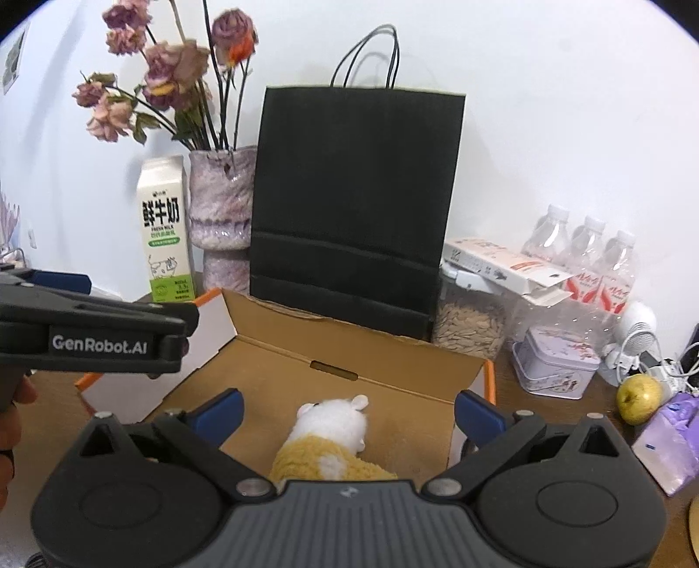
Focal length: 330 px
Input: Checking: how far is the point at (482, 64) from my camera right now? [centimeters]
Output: 32.2 cm
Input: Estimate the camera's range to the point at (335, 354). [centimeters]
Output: 36.8 cm
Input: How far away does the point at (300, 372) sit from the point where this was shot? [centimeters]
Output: 37.0 cm
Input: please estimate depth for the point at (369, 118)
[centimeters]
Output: 31.5 cm
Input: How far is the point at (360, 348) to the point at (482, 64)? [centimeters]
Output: 42.0 cm
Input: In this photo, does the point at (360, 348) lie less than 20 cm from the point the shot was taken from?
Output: No
